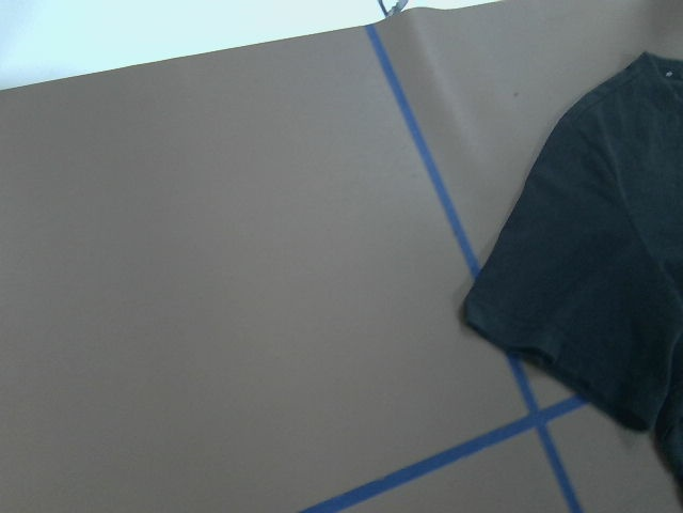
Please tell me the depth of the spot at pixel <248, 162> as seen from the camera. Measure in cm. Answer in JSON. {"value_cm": 43.5}
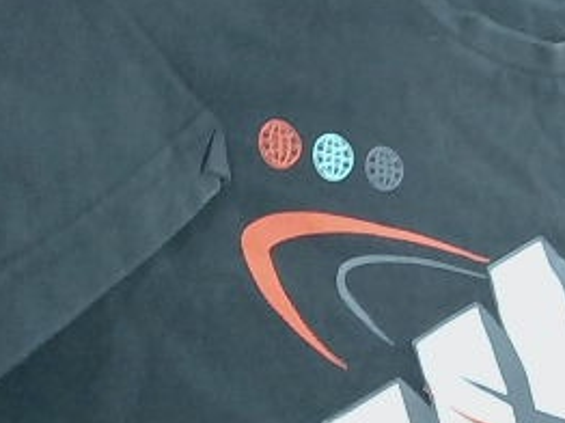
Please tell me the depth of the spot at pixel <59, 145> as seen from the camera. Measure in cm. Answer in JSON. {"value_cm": 33.4}
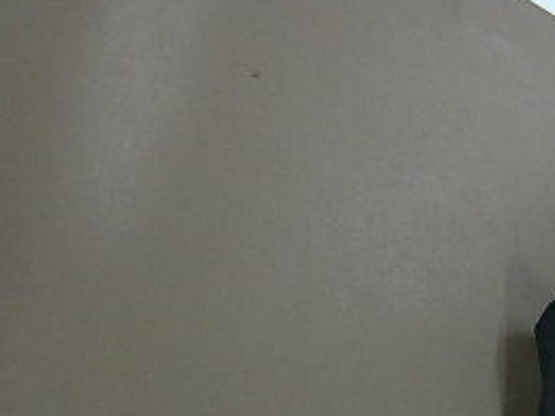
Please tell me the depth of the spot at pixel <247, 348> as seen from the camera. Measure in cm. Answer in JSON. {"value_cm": 36.1}
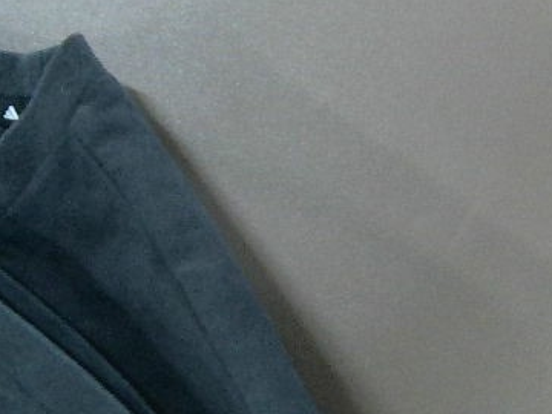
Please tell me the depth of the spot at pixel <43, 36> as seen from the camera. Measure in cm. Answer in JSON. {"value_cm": 23.4}
